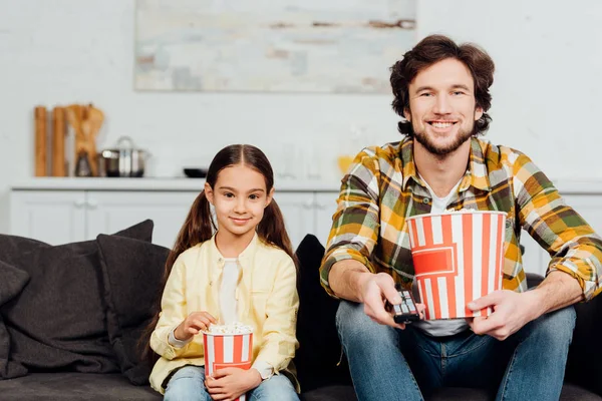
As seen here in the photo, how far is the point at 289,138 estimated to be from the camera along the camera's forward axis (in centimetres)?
464

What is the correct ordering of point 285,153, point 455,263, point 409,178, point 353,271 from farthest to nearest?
point 285,153, point 409,178, point 353,271, point 455,263

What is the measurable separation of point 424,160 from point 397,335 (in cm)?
49

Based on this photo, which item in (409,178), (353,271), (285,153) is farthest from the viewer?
(285,153)

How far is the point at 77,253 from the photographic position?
235 cm

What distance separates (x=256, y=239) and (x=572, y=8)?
3226 millimetres

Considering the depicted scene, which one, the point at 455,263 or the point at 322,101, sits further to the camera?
the point at 322,101

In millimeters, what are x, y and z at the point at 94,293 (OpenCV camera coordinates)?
(-564, 254, 2273)

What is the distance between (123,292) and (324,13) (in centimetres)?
280

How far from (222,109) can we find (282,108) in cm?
34

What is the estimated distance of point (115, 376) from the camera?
214cm

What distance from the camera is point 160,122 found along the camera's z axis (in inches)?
182

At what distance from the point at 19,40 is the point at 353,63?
1859mm

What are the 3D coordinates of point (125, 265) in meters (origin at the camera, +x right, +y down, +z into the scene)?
(-0.48, 0.18, 2.26)

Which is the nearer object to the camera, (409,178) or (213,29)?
(409,178)

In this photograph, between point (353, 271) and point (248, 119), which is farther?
point (248, 119)

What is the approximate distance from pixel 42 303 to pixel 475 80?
50.5 inches

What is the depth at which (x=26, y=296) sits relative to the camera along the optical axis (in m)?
2.26

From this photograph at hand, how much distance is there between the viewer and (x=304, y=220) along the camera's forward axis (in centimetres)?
408

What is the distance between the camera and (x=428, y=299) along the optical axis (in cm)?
145

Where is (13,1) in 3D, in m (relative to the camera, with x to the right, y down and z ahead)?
(-1.59, -1.10, 4.59)

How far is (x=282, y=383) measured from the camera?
1882 mm

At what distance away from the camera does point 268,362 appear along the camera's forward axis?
1.89 meters
